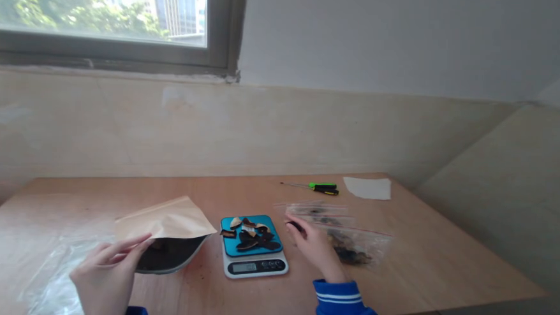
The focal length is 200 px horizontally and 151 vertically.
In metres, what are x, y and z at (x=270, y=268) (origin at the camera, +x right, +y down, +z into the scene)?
(-0.019, 0.304, 0.390)

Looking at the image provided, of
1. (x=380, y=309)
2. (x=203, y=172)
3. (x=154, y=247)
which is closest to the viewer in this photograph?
(x=154, y=247)

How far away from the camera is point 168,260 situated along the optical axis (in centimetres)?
34.2

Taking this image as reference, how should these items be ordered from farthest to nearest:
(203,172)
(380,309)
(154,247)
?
(203,172) > (380,309) > (154,247)

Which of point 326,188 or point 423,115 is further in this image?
point 423,115

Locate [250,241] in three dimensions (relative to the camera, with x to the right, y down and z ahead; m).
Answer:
(-0.064, 0.244, 0.412)

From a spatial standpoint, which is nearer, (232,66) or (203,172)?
(232,66)

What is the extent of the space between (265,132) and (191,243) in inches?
17.46

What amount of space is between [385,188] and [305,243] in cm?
53.8

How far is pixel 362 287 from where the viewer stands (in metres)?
0.416

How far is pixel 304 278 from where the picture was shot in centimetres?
40.0

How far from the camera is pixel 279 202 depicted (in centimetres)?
61.2

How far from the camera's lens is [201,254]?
0.391 meters

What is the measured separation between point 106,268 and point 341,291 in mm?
323

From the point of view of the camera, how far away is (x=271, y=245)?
422 millimetres

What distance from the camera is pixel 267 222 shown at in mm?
485

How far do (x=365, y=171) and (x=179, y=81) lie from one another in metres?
0.746

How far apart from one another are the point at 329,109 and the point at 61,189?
833 millimetres

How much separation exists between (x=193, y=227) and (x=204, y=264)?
160mm

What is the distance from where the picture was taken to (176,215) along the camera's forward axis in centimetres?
33.8

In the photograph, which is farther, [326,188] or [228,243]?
[326,188]

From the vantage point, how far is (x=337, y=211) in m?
0.564

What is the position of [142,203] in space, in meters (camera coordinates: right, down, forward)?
(-0.370, 0.165, 0.474)
